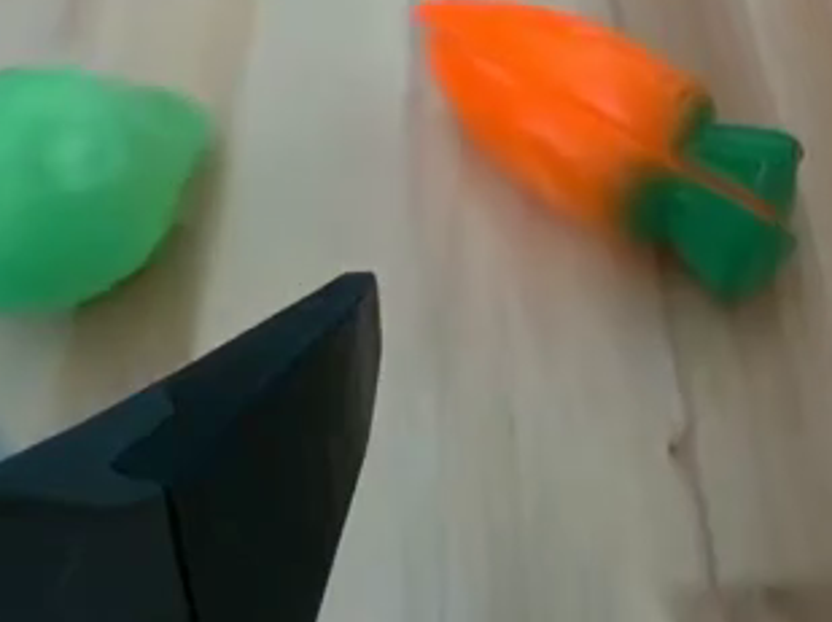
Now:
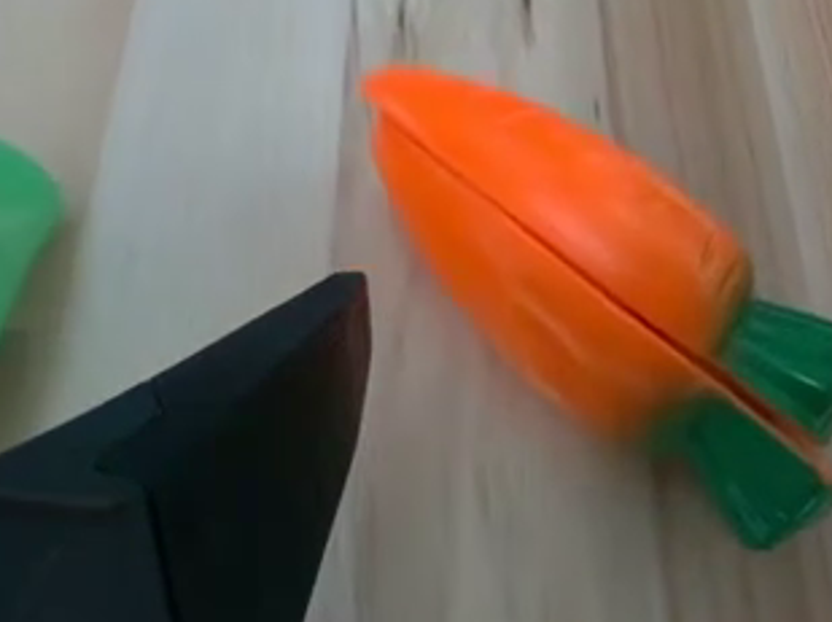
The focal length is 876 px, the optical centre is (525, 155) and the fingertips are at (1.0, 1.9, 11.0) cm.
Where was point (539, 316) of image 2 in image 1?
[549, 140]
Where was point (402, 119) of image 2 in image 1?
[453, 32]
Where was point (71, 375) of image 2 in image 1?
[219, 251]
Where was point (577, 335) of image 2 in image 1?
[573, 145]
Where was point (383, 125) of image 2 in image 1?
[439, 40]
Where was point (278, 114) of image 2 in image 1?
[361, 64]
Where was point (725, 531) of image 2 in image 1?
[717, 308]
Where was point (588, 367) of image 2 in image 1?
[584, 169]
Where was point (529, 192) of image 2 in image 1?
[539, 60]
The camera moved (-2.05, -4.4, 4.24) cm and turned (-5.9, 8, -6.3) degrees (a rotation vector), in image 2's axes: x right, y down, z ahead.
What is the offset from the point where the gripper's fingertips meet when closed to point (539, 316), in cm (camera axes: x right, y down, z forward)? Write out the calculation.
Match in image 1: (549, 140)
Lens distortion: small
With the camera's turn undone = (549, 140) rotated by (5.9, -8, 6.3) degrees = (433, 45)
Disparity in y = 45 - 316 = -271 px
Pixels from centre = 45 - 155 = -110 px
Depth = (focal length · move down - pixels from centre · move ahead) / disparity = (876 · (-4.4) - (-110) · 4.24) / (-271) = (-3854.4 - (-466.4)) / (-271) = -3388 / (-271) = 12.5 cm
Right of the camera = (x - centre x) · depth / focal length = (539 - 525) · 12.5 / 876 = 0.2 cm
Down from the camera = (y - centre y) · depth / focal length = (316 - 155) · 12.5 / 876 = 2.3 cm
Offset = (right, down, depth) - fingertips = (0.2, 2.3, 12.5) - (1.0, 1.9, 11.0) = (-0.8, 0.4, 1.5) cm
Between the fingers? maybe
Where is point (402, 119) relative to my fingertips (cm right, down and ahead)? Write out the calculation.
Match in image 1: (453, 32)
Lens distortion: small
With the camera's turn undone = (453, 32) rotated by (5.9, -8, 6.3) degrees = (345, -80)
Disparity in y = -80 - 119 = -199 px
Pixels from centre = -80 - 155 = -235 px
Depth = (focal length · move down - pixels from centre · move ahead) / disparity = (876 · (-4.4) - (-235) · 4.24) / (-199) = (-3854.4 - (-996.4)) / (-199) = -2858 / (-199) = 14.4 cm
Right of the camera = (x - centre x) · depth / focal length = (402 - 525) · 14.4 / 876 = -2.0 cm
Down from the camera = (y - centre y) · depth / focal length = (119 - 155) · 14.4 / 876 = -0.6 cm
Offset = (right, down, depth) - fingertips = (-2.0, -0.6, 14.4) - (1.0, 1.9, 11.0) = (-3.0, -2.5, 3.4) cm
Between the fingers? no
